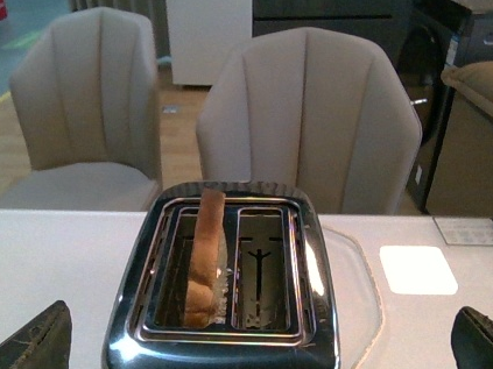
1. What lateral offset do the fingertips have to make up to be aligned with the bread? Use centimeters. Answer in JSON. Count left as positive.
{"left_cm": 2.2}
2. How far does the hand have to reach forward to get level with the bread? Use centimeters. Answer in JSON.
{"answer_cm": 19.3}
